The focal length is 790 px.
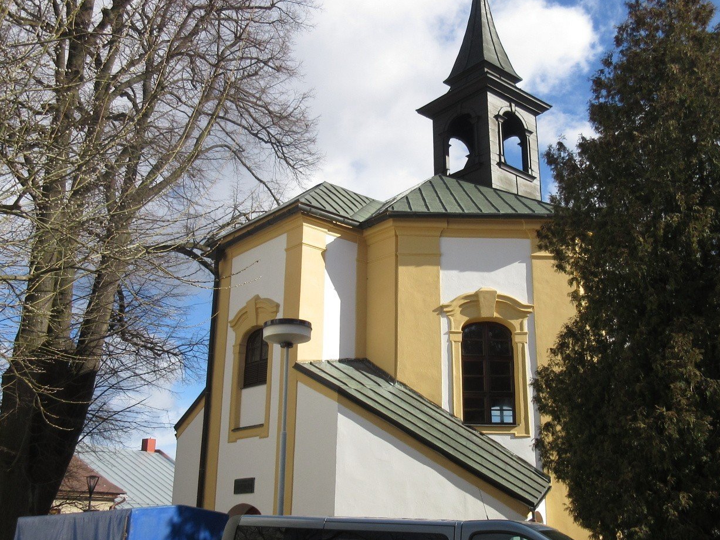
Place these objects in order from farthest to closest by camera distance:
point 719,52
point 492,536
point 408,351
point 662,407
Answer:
point 408,351, point 719,52, point 662,407, point 492,536

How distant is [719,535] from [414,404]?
5927mm

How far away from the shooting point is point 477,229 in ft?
48.2

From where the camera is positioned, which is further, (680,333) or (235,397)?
(235,397)

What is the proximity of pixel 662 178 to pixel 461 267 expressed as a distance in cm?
588

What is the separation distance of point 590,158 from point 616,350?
2527 millimetres

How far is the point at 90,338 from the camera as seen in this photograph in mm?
12146

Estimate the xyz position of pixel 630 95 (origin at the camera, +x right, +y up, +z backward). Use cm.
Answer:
(344, 221, -986)

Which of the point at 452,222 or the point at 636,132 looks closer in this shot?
the point at 636,132

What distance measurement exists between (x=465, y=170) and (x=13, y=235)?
1257cm

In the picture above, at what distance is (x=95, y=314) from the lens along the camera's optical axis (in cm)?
1139

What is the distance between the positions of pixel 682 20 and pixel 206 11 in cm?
770

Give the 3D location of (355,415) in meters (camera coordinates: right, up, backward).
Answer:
(-0.07, -2.23, -12.12)

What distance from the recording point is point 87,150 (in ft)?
23.1

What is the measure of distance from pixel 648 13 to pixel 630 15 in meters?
0.24

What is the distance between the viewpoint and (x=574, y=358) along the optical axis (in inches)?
381

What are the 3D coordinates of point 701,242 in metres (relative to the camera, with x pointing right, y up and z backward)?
(3.87, 0.31, -8.76)

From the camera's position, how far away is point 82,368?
13617mm

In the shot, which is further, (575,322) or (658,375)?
(575,322)

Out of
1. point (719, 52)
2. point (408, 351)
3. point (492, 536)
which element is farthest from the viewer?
point (408, 351)

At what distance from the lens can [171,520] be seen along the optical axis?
855cm

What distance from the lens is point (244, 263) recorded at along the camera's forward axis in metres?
16.2

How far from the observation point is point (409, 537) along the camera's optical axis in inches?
257
